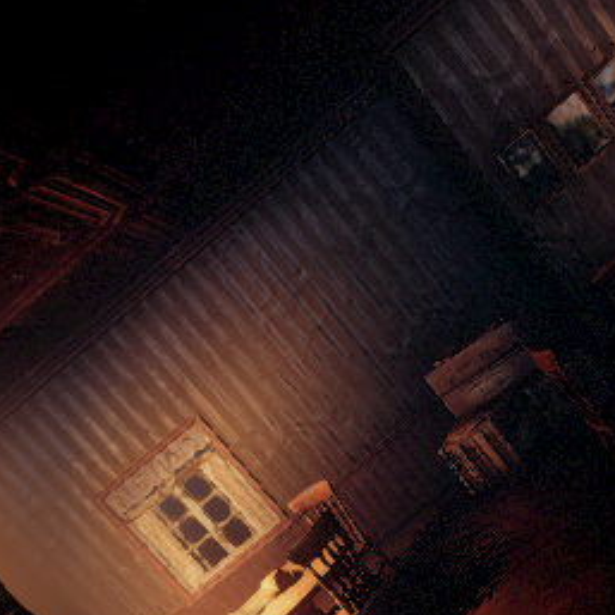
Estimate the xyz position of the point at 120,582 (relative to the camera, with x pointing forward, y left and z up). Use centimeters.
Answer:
(875, 217, -322)

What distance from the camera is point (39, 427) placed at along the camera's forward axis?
8.80 meters

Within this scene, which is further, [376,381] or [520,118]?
[376,381]

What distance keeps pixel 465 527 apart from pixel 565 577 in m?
2.19

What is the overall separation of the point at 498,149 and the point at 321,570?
13.4 feet

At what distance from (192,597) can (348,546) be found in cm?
371

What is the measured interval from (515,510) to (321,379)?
9.64ft

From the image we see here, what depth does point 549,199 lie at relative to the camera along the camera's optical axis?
721 cm

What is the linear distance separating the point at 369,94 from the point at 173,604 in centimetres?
609

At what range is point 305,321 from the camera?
28.3 feet

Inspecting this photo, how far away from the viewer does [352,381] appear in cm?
861

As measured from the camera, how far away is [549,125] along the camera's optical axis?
7.20 metres

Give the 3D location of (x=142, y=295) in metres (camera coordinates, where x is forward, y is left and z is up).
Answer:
(8.65, 1.75, 0.08)

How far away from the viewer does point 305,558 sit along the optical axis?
5.36 m

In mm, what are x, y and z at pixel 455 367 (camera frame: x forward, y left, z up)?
(7632, -1512, -613)

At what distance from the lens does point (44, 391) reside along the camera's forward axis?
8.80 meters

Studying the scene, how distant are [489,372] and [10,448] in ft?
17.7

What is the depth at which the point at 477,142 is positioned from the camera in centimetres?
728

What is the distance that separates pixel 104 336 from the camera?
8755 millimetres
